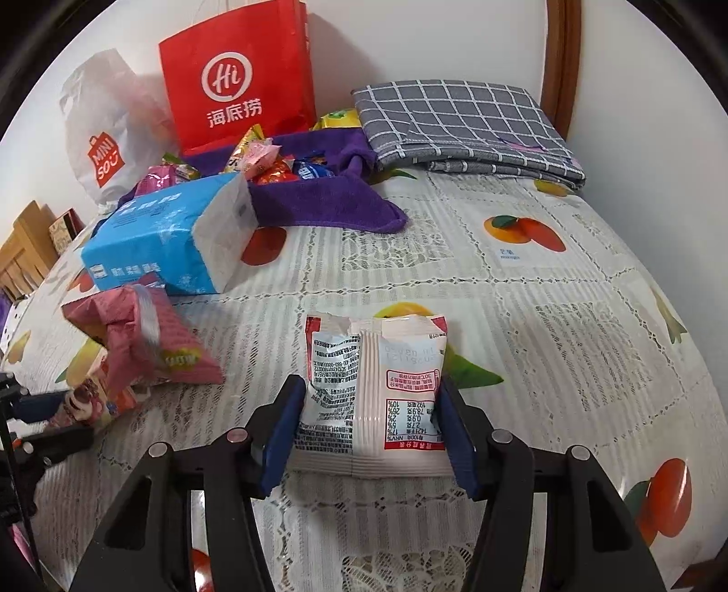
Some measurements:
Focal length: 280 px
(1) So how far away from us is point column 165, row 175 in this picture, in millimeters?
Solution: 237 mm
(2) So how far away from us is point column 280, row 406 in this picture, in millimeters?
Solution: 90 mm
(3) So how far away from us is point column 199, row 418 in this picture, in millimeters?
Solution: 113 mm
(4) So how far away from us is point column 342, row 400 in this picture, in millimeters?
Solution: 103 mm
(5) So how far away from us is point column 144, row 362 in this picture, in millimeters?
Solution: 109 mm
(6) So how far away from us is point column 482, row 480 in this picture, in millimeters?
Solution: 58 mm
